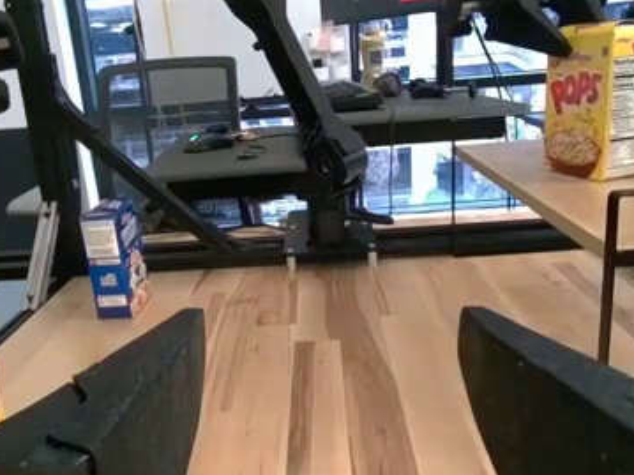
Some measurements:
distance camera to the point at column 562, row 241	78.1 cm
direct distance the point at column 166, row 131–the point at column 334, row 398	162.9 cm
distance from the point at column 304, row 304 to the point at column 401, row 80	103.2 cm
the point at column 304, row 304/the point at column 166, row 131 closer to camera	the point at column 304, row 304
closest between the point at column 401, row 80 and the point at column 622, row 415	the point at column 622, row 415
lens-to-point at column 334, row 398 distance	47.4 cm
